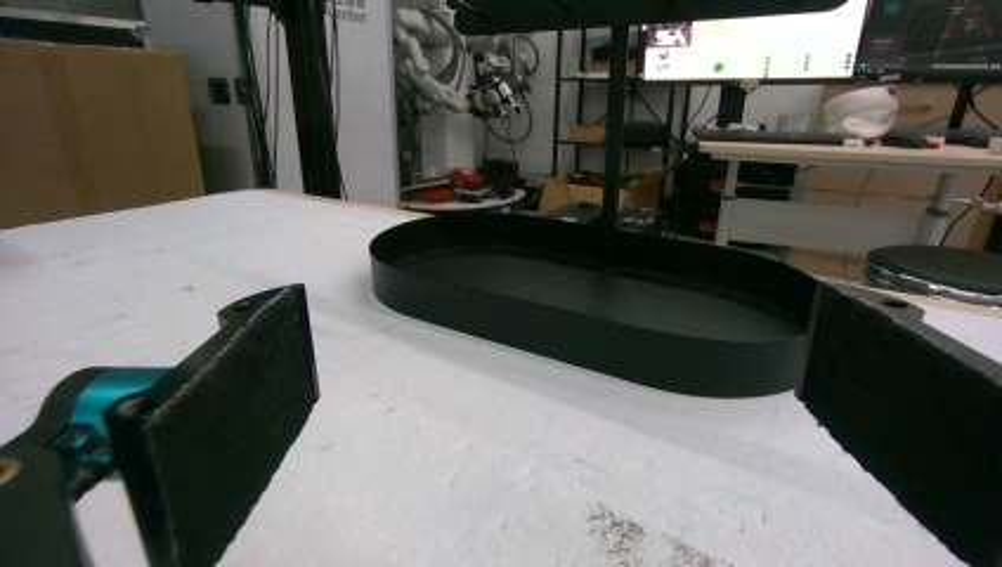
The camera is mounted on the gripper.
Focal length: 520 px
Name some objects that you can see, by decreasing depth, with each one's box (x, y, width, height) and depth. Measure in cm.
cardboard box: [570, 125, 35, 19], 313.5 cm
black metal shelf: [551, 28, 139, 147], 306.7 cm
cardboard box: [539, 165, 132, 50], 252.4 cm
white desk: [700, 142, 302, 111], 163.8 cm
cardboard box: [0, 40, 203, 187], 163.3 cm
black keyboard: [692, 128, 156, 18], 150.5 cm
computer monitor: [640, 0, 227, 83], 141.6 cm
white helmet: [822, 85, 76, 52], 141.0 cm
computer monitor: [855, 0, 147, 83], 136.9 cm
black round stool: [865, 246, 137, 59], 94.3 cm
black oval tray: [371, 215, 447, 182], 31.6 cm
white desk: [0, 191, 959, 376], 20.4 cm

